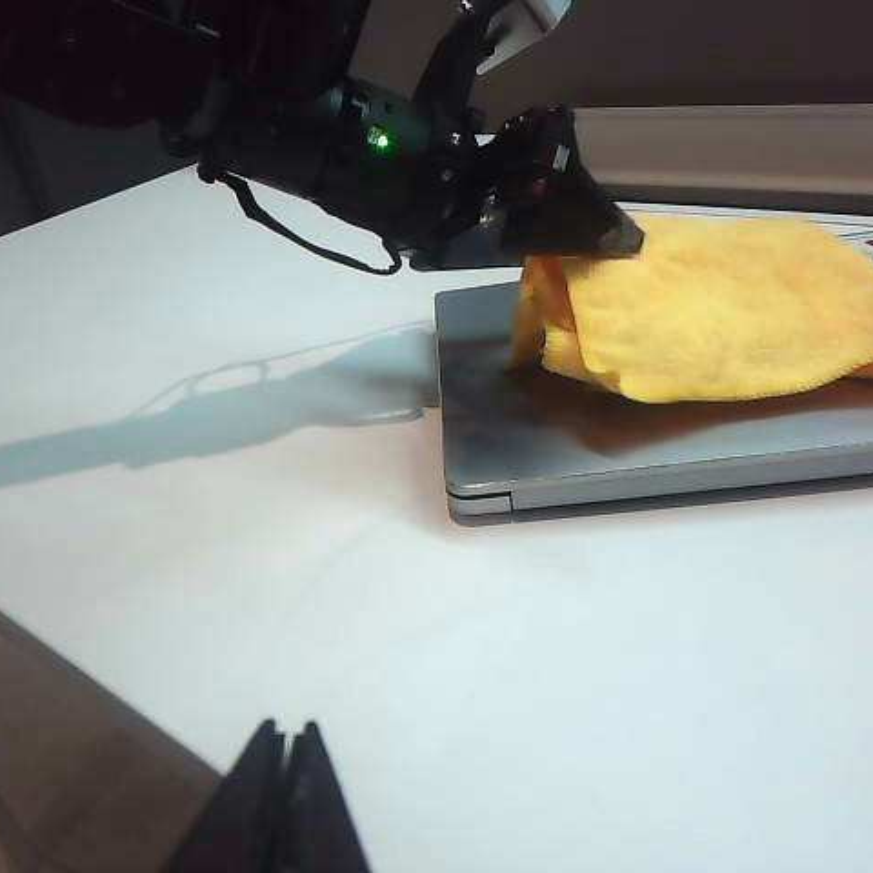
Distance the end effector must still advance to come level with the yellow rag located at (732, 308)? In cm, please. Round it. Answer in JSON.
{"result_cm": 29}
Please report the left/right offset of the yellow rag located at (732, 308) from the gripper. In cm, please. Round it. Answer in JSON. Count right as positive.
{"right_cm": 16}
